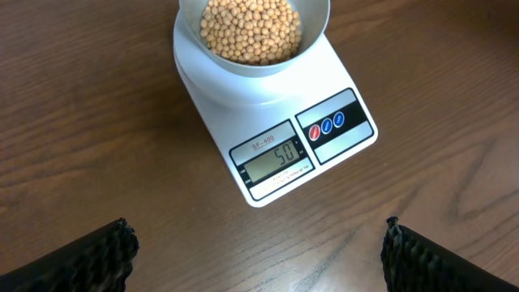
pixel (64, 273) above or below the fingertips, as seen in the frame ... below
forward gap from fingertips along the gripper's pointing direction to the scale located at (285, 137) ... 6.4 inches
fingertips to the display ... 6.3 inches
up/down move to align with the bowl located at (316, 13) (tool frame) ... 3.0 inches up
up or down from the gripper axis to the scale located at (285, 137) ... down
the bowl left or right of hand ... right
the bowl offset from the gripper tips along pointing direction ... 7.2 inches
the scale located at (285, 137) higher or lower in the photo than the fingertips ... higher
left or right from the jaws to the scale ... right
